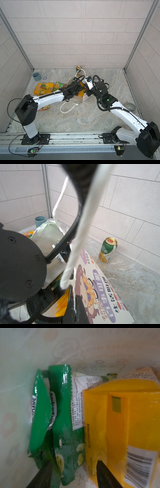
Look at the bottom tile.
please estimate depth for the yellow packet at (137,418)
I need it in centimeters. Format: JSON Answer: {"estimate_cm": 7}
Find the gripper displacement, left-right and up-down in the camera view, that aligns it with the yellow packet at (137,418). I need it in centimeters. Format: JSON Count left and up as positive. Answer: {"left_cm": -5, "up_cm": 5}
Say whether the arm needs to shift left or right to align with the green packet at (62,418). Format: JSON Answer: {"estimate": "left"}
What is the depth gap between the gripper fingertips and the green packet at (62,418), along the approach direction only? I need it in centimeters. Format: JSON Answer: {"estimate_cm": 2}
